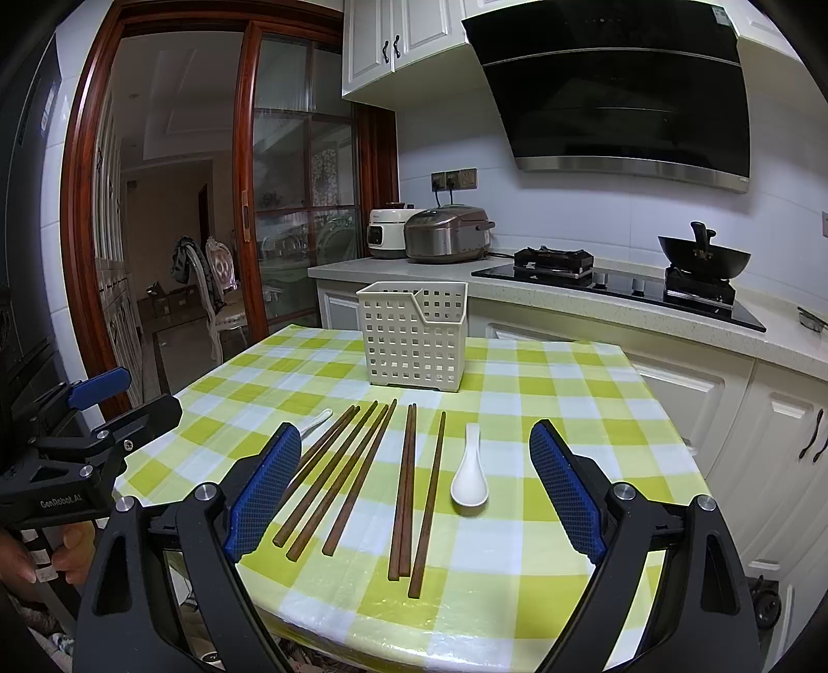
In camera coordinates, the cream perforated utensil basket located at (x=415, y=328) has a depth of 17.5 inches.
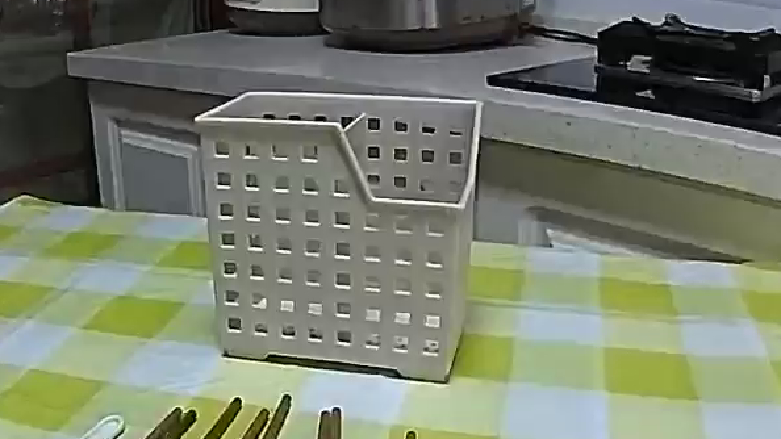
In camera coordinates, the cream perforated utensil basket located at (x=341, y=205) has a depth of 17.1 inches.
